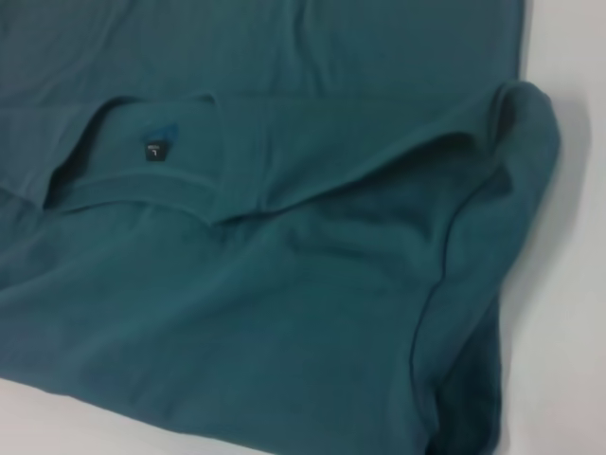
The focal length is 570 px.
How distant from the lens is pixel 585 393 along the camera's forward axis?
0.752 feet

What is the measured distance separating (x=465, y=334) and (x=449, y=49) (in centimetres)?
17.8

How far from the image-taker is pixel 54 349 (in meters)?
0.355

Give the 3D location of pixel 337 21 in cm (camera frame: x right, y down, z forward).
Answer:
(2.0, -14.3, 39.7)

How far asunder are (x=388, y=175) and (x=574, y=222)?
0.095 metres

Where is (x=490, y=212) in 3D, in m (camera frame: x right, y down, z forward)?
(0.084, -0.008, 0.268)

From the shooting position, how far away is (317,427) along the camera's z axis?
10.42 inches

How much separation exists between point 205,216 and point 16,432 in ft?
0.543

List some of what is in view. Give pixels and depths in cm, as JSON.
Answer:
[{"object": "small dark label", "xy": [153, 151], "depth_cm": 40.7}]

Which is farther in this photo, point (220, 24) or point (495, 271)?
point (220, 24)

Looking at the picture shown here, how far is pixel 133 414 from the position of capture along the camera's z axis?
1.012 feet

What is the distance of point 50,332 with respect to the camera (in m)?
0.363

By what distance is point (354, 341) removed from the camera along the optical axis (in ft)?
0.909

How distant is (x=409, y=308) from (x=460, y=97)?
0.421ft

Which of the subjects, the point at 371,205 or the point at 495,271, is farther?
the point at 371,205

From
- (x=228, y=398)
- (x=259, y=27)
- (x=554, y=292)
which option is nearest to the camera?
(x=554, y=292)

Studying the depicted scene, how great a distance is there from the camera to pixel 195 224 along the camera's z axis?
1.169 ft

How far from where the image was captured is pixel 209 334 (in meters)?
0.313
